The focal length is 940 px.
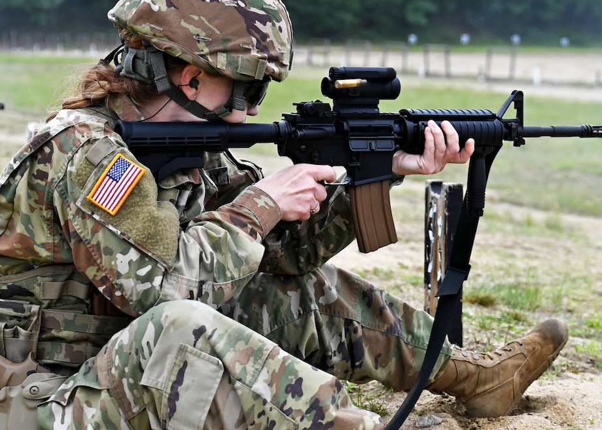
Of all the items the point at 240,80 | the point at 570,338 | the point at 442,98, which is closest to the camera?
the point at 240,80

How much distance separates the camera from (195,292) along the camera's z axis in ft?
9.26

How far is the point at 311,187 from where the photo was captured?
10.3 feet

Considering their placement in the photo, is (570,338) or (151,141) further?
(570,338)

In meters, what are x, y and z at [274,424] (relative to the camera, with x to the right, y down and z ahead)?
(-0.07, 0.58, 2.57)

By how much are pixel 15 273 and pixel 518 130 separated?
2016mm

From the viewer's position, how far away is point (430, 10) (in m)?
68.4

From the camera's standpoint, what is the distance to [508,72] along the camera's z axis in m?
38.5

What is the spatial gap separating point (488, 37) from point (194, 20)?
70791 millimetres

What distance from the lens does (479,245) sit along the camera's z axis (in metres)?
8.09

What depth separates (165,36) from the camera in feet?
9.66

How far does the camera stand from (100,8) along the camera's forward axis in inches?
2702

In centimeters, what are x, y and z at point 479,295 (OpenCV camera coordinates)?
(110, 50, 573)

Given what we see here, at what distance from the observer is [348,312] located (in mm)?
3559

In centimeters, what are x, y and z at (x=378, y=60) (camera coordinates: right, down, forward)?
(380, -755, 4600)

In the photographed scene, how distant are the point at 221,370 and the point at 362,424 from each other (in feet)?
1.40

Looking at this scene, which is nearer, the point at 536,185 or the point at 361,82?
the point at 361,82

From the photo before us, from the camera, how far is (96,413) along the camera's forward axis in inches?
106

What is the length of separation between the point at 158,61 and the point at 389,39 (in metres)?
64.2

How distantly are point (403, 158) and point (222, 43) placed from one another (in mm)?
930

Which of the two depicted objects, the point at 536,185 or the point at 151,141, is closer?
the point at 151,141

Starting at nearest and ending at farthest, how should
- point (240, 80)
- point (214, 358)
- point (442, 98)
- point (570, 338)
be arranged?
point (214, 358) < point (240, 80) < point (570, 338) < point (442, 98)

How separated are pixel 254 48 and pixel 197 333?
0.97m
